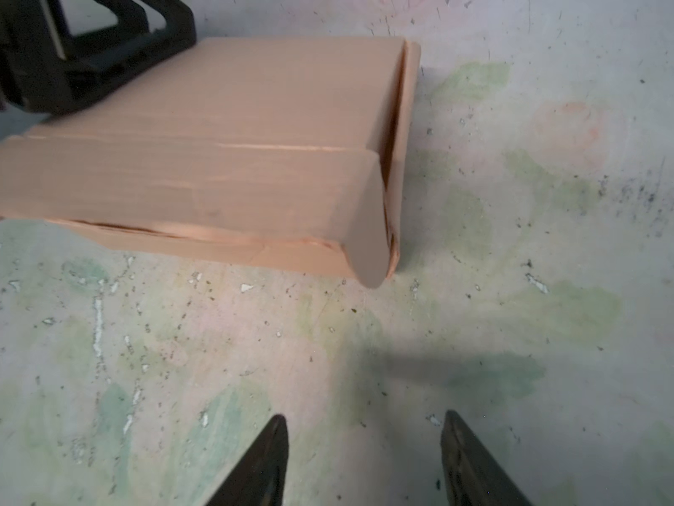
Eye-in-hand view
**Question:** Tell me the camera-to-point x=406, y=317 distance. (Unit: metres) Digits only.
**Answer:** 0.140

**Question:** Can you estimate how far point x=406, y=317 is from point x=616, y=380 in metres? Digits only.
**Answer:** 0.095

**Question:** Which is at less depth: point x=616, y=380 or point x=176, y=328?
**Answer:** point x=616, y=380

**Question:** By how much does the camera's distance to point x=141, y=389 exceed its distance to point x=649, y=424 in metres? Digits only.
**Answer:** 0.049

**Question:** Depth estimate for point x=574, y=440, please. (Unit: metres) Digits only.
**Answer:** 0.110

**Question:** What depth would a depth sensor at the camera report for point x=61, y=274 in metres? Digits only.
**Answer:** 0.190

